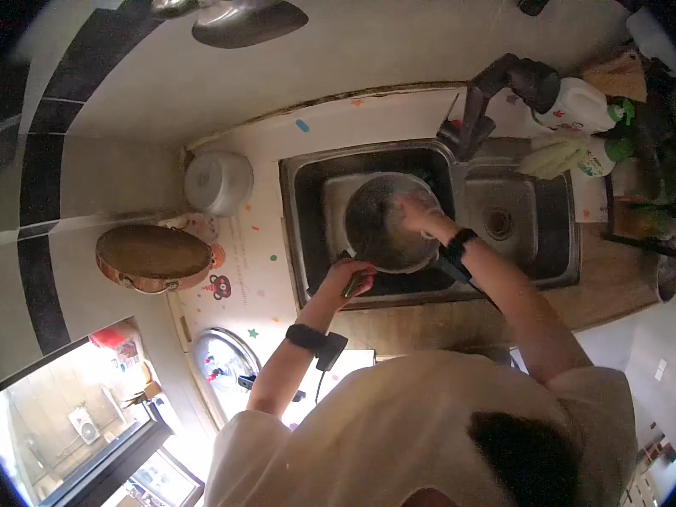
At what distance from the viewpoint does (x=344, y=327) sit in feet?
1.888

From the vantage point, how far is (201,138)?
0.554 m

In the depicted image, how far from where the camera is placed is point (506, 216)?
673 millimetres

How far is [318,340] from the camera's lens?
0.420 metres

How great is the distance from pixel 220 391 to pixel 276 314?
399mm

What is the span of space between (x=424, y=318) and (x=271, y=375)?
336mm

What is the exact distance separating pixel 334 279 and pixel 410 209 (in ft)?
0.676

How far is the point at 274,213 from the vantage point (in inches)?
22.94

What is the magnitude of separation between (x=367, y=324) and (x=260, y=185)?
1.319 ft

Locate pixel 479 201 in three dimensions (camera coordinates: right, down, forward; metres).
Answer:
(0.428, -0.162, 0.696)

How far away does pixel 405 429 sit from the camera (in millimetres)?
200

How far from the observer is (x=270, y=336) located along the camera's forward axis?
2.070 ft

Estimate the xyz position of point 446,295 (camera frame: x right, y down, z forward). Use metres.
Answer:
(0.233, 0.089, 0.518)

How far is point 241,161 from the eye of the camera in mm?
557

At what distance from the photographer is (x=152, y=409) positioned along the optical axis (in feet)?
1.904

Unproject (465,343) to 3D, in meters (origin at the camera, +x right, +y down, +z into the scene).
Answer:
(0.285, 0.200, 0.508)
